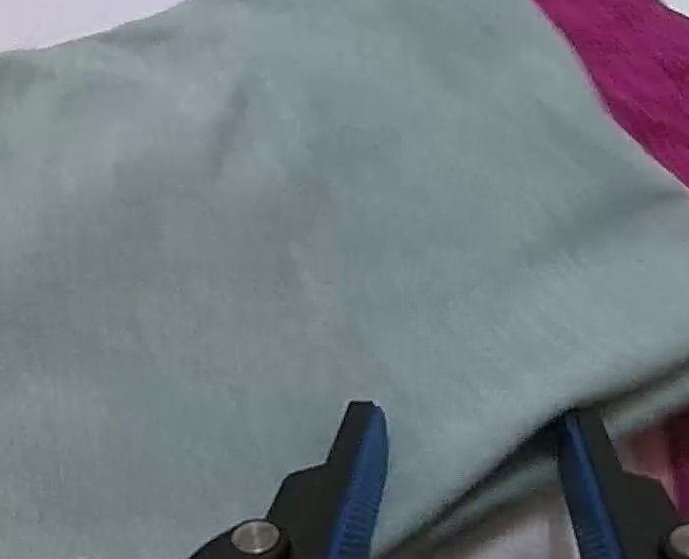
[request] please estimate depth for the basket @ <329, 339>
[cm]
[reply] Not in the image
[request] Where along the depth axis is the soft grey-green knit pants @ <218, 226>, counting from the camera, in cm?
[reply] 15
